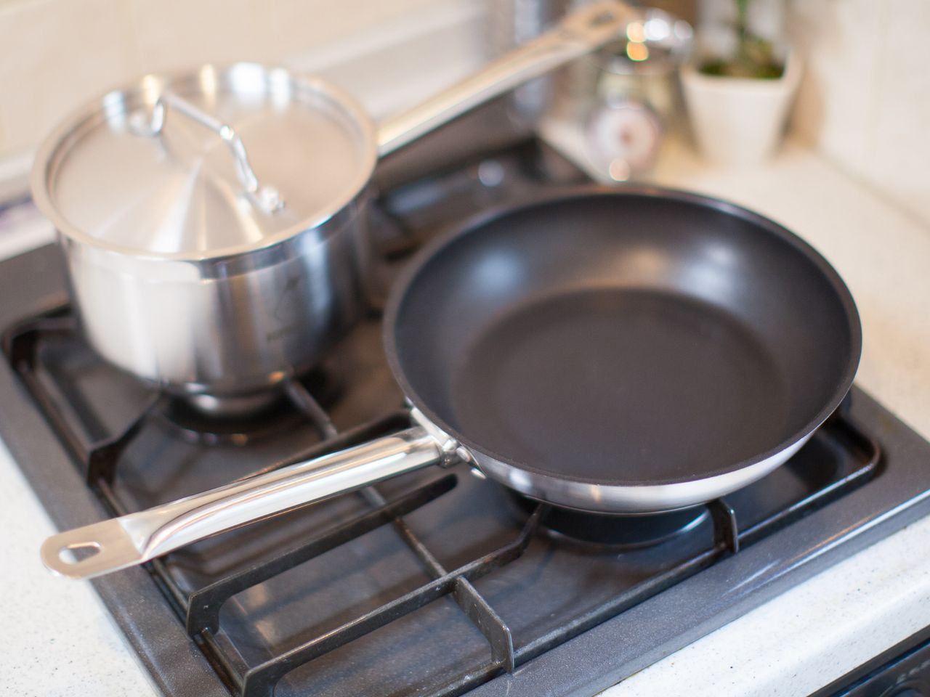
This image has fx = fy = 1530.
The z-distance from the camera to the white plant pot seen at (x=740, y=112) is 103.2 cm.
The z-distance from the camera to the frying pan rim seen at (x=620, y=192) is 94.9 cm.
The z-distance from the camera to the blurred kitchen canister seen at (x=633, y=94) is 104.7 cm.
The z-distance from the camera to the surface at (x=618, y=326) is 93.0 cm.
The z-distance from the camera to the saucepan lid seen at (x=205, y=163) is 85.3 cm.
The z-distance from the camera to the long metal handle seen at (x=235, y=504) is 74.4 cm.
